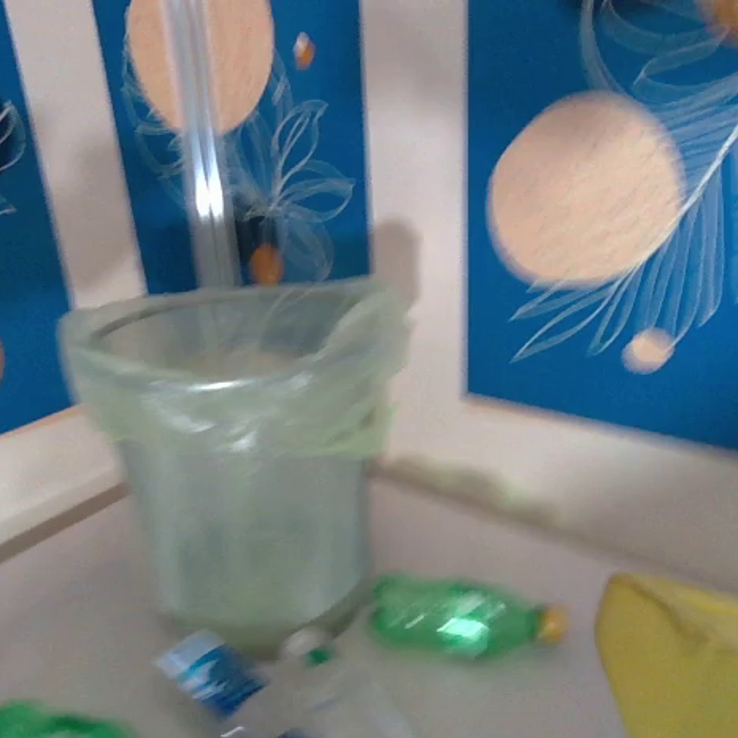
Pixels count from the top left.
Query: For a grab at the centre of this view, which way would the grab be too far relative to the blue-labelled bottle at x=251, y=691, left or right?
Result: right
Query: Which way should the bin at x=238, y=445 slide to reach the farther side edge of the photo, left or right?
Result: right
